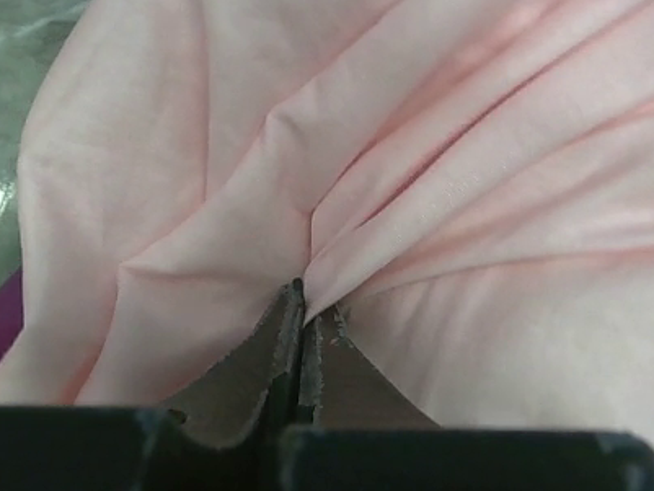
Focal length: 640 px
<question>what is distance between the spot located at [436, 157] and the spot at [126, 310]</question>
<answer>approx. 8.5 centimeters</answer>
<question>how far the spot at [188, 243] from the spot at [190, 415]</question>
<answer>approx. 8.3 centimeters</answer>
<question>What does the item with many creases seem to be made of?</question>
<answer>Soft fabric</answer>
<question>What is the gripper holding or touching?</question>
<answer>Pale pink cloth</answer>
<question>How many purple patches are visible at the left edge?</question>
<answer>One</answer>
